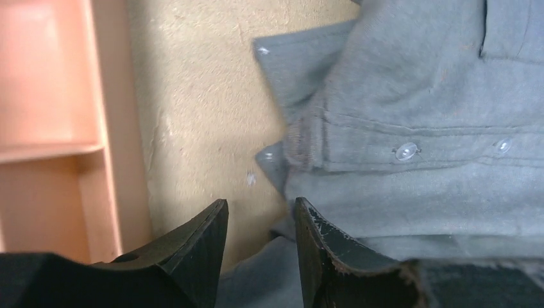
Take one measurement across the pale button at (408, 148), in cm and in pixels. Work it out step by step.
Physical size ≈ 1.2 cm
Edge pixels: (398, 159), (414, 143)
Size in the image = √((414 − 398)² + (159 − 143)²) = 23 px
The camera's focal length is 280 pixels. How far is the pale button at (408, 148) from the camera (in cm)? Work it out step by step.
Distance from the camera = focal length × physical size ÷ size in the image = 280 × 1.2 ÷ 23 = 14.6 cm
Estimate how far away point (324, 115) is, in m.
0.134
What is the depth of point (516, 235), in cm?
16.4
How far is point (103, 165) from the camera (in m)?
0.114
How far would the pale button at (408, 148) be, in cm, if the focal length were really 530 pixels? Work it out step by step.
Distance from the camera = focal length × physical size ÷ size in the image = 530 × 1.2 ÷ 23 = 27.7 cm
